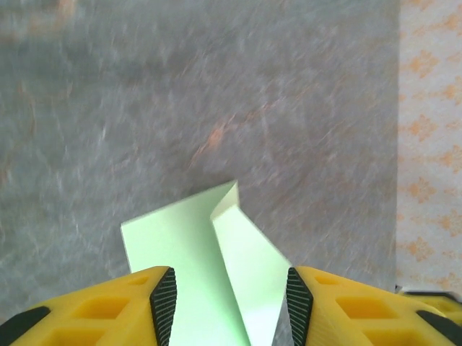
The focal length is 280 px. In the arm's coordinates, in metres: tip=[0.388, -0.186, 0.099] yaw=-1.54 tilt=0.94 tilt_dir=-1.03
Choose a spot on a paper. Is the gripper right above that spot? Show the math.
Paper: at (214, 257)
Going straight down, the gripper lands at: (108, 236)
Gap right in the image ≈ 0.078 m
Gap up in the image ≈ -0.031 m
Image right, in the arm's axes = (cos(yaw), sin(yaw)) = (cos(-1.54), sin(-1.54)) = (0.031, -1.000)
Image up, in the arm's axes = (-sin(yaw), cos(yaw)) = (1.000, 0.031)
Move = gap right × image right + gap up × image up = 0.078 × (0.031, -1.000) + (-0.031) × (1.000, 0.031) = (-0.029, -0.079) m
Target = tip + move = (0.388, -0.186) + (-0.029, -0.079) = (0.359, -0.265) m
Length of the move = √((-0.029)² + (-0.079)²) = 0.084 m
Lined up (within 0.02 m)? 0.084 ≥ 0.02, so no
